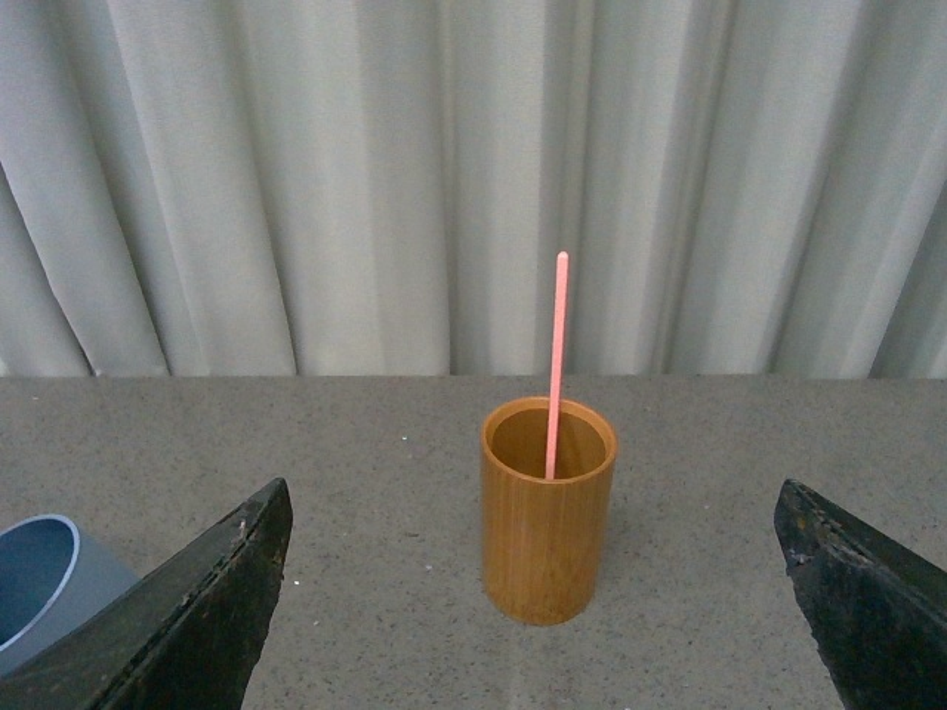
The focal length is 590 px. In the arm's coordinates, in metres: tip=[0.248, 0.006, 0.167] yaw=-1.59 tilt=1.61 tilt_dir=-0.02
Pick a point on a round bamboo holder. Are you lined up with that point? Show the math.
Round bamboo holder: pixel (548, 534)
Going straight down, the gripper lands: below the picture
Gap right in the picture ~ 0.030 m
Gap up in the picture ~ 0.178 m
Picture right, in the arm's axes = (cos(yaw), sin(yaw)) = (cos(-1.59), sin(-1.59)) = (-0.019, -1.000)
Picture up, in the arm's axes = (-sin(yaw), cos(yaw)) = (1.000, -0.019)
Move = gap right * picture right + gap up * picture up = 0.030 * (-0.019, -1.000) + 0.178 * (1.000, -0.019) = (0.177, -0.033) m
New position = tip + move = (0.248, 0.006) + (0.177, -0.033) = (0.425, -0.027) m
Distance to move = sqrt(0.177**2 + (-0.033)**2) = 0.180 m
Lined up (within 0.02 m)? 0.180 >= 0.02, so no
